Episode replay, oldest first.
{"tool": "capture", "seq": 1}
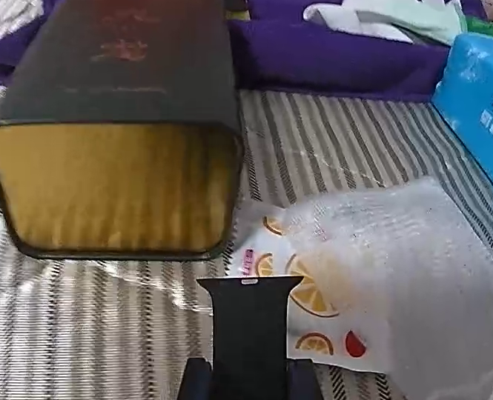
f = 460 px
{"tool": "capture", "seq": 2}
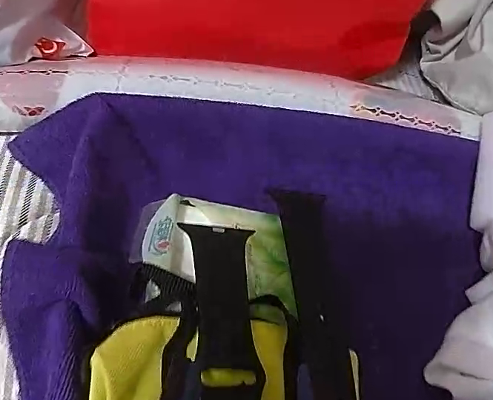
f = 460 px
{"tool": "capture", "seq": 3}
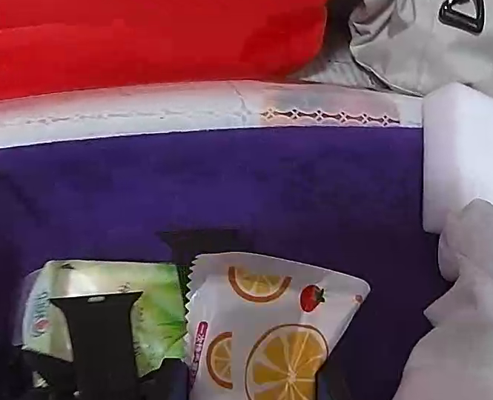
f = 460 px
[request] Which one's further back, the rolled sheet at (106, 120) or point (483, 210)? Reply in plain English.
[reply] Measured from the camera, the farther of the rolled sheet at (106, 120) and point (483, 210) is the rolled sheet at (106, 120).
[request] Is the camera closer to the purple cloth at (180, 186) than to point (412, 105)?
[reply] Yes
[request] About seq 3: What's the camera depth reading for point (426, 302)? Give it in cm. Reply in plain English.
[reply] Relative to the camera, point (426, 302) sits at a depth of 20.9 cm.
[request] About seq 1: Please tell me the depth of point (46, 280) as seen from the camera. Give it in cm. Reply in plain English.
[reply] In camera coordinates, point (46, 280) has a depth of 15.2 cm.
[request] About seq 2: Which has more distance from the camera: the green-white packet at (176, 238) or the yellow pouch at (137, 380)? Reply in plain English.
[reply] Of the two, the yellow pouch at (137, 380) and the green-white packet at (176, 238), the farther is the green-white packet.
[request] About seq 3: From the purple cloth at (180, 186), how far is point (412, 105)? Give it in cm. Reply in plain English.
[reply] Measured point to point, the purple cloth at (180, 186) and point (412, 105) are 15.0 cm apart.
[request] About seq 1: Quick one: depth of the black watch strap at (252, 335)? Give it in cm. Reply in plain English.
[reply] The range from the camera to the black watch strap at (252, 335) is 12.3 cm.
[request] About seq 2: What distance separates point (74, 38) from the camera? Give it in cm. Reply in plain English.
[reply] Point (74, 38) appears at a camera distance of 28.8 cm.
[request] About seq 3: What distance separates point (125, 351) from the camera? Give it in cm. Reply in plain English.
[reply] The camera depth at point (125, 351) is 13.9 cm.
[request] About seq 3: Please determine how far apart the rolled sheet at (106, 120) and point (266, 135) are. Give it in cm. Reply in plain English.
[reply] The distance from the rolled sheet at (106, 120) to point (266, 135) is 7.7 cm.
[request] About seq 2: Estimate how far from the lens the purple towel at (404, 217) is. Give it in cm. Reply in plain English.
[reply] Measured from the camera, the purple towel at (404, 217) is 25.9 cm away.
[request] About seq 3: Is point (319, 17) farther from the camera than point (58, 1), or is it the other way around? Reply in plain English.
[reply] Checking point (319, 17) against point (58, 1), the farther from the camera turns out to be point (319, 17).
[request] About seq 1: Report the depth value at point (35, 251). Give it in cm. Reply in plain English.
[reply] The depth of point (35, 251) is 15.5 cm.
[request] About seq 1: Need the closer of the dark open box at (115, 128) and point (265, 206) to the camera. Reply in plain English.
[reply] Comparing the dark open box at (115, 128) with point (265, 206), the nearer to the camera is the dark open box at (115, 128).
